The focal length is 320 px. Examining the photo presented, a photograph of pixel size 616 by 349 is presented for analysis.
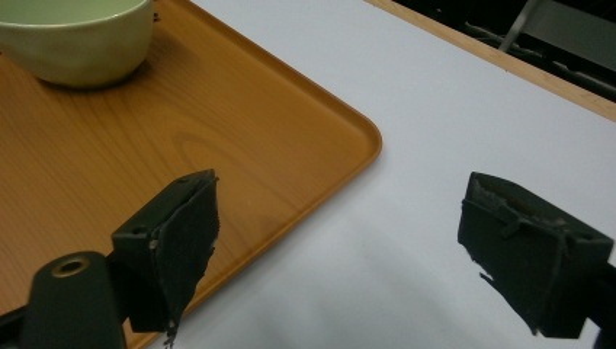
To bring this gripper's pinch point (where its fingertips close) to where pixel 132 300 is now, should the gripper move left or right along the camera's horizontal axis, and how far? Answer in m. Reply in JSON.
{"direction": "left", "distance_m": 0.047}

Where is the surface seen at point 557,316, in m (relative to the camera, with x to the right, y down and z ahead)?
(0.053, 0.030, 0.067)

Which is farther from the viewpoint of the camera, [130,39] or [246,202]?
[130,39]

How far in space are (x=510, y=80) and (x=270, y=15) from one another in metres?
0.294

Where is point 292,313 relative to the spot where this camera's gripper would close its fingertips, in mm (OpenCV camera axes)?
(-17, 67, 55)

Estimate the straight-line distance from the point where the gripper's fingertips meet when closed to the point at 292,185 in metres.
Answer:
0.108

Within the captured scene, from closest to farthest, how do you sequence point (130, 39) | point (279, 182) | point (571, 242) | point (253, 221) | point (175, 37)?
point (571, 242), point (253, 221), point (279, 182), point (130, 39), point (175, 37)

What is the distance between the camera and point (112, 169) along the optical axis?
209 millimetres

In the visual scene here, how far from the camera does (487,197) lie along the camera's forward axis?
3.18 inches

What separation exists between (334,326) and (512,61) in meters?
0.433

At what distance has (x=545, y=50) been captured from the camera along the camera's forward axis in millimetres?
1674

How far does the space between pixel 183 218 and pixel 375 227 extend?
6.11 inches

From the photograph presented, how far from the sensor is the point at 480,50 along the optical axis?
0.428 meters

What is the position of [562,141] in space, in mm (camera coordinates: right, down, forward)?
(241, -31, 296)

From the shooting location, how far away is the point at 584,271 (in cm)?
6.2

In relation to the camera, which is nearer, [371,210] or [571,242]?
[571,242]

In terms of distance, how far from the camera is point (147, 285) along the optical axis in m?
0.067

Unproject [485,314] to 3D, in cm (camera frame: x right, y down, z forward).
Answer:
(10.2, 8.1, 18.0)

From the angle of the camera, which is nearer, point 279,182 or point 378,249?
point 378,249

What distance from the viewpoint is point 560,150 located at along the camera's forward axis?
0.287 meters

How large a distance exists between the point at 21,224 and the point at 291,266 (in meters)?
0.155

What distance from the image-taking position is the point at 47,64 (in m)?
0.226

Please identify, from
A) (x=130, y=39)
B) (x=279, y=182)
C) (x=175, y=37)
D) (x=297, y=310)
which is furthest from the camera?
(x=175, y=37)

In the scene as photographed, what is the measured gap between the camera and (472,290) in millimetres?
189

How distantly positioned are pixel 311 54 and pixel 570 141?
0.267 meters

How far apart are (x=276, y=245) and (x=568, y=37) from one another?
5.581ft

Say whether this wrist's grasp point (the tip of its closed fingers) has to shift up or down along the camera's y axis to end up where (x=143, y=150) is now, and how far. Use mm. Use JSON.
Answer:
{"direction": "up", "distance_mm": 23}
